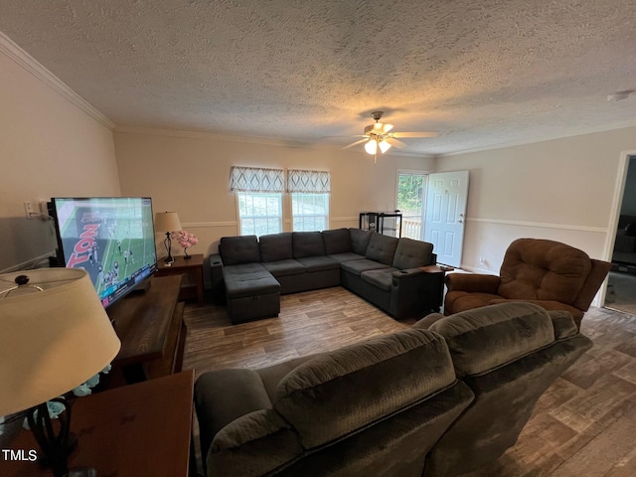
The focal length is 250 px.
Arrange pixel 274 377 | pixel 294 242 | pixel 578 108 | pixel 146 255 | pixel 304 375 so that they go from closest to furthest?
pixel 304 375, pixel 274 377, pixel 146 255, pixel 578 108, pixel 294 242

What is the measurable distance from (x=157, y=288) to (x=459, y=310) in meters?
2.71

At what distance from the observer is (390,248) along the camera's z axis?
12.8ft

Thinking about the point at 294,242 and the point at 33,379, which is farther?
the point at 294,242

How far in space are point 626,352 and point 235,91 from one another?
437 cm

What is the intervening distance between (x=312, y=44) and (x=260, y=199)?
2947 millimetres

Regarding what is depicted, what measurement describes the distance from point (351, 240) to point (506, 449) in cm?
354

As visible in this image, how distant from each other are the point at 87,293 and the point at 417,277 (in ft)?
9.86

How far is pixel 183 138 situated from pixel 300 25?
292cm

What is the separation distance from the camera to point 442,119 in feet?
9.96

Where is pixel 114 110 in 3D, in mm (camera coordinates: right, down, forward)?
(-2178, -1369, 2697)

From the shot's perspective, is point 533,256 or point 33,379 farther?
point 533,256

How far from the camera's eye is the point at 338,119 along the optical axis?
3.04 meters

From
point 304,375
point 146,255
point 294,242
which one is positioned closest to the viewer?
point 304,375

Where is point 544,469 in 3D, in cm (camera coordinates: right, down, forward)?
(125, 128, 139)

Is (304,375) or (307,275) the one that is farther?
(307,275)

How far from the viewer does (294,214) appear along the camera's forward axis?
180 inches

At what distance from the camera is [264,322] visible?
2986 mm

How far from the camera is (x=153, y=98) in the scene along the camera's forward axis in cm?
238

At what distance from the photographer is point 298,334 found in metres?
2.72

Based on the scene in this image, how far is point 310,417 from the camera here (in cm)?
67

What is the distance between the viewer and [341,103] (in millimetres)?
2512

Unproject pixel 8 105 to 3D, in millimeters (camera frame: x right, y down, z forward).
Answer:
(-1889, -810, 1536)
